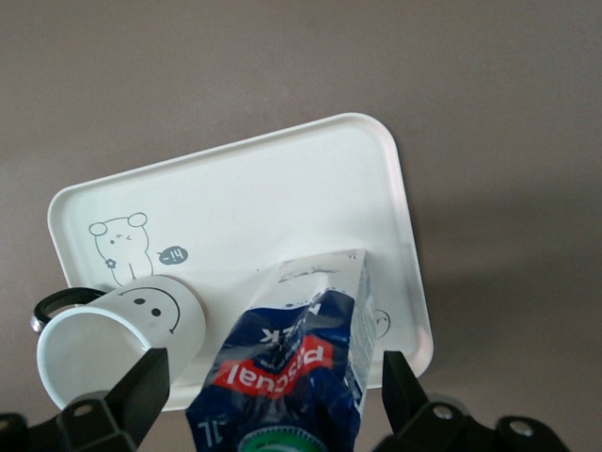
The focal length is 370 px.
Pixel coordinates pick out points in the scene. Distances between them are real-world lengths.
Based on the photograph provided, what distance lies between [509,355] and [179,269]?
0.936 feet

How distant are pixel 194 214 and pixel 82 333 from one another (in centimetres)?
12.7

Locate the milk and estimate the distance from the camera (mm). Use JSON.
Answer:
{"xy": [293, 358], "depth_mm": 143}

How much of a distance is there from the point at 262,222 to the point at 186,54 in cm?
14.9

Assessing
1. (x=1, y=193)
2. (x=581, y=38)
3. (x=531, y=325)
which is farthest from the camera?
(x=1, y=193)

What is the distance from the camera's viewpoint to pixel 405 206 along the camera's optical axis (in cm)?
27.8

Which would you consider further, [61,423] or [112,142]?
[112,142]

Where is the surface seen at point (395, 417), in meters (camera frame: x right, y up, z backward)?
(0.033, -0.068, -0.128)

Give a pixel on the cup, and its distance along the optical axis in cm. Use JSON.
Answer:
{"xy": [113, 339], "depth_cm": 31.6}

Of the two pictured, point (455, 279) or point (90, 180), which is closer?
point (455, 279)

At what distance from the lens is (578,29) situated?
24.5 cm

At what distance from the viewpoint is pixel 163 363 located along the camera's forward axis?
0.474ft

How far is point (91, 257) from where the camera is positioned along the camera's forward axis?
0.336 metres

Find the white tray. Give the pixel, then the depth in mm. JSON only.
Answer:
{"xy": [282, 188], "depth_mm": 294}

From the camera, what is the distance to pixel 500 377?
11.59 inches

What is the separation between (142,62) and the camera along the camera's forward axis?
298 millimetres

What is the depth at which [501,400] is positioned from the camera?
0.298m

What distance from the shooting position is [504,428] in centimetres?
9.6

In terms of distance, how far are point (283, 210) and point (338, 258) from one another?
66 millimetres

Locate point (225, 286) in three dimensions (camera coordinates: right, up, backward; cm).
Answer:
(-6.8, -5.2, -31.8)
